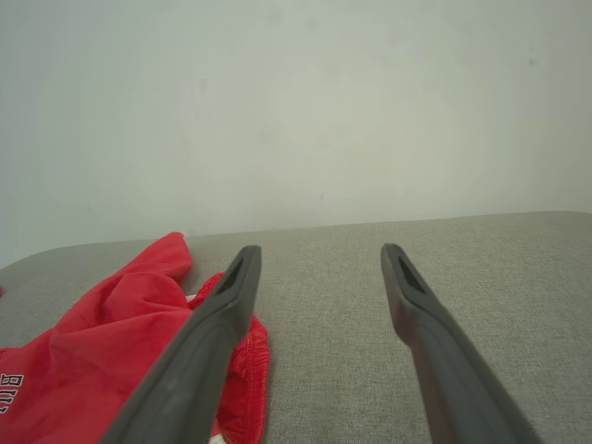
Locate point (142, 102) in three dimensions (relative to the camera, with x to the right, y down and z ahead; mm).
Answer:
(-293, -229, 608)

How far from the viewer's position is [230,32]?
519mm

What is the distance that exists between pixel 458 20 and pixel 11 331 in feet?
2.343

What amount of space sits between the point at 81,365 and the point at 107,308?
48mm

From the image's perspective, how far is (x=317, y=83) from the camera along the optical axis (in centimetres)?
51.8

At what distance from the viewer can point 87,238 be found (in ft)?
2.570

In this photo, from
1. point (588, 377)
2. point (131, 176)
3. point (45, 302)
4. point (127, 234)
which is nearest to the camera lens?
point (588, 377)

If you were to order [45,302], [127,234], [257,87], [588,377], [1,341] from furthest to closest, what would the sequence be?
[127,234] → [257,87] → [45,302] → [1,341] → [588,377]

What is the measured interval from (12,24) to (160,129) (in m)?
0.342

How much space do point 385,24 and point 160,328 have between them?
1.682 feet

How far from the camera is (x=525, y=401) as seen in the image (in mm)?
171

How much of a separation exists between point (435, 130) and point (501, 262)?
0.962ft

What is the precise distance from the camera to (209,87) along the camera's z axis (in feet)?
1.855

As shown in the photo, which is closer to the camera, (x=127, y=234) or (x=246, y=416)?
(x=246, y=416)

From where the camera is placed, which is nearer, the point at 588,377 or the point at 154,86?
the point at 588,377

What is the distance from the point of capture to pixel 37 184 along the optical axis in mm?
752

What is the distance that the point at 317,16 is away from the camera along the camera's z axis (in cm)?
47.8

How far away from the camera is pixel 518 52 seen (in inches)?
16.79

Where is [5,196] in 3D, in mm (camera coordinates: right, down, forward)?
(-709, -63, 791)

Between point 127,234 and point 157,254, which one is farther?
point 127,234

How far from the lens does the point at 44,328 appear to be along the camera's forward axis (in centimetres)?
34.1

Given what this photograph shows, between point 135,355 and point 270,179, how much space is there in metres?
0.431

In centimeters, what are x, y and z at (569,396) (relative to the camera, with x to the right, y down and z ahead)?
(17.3, 11.1, 16.6)
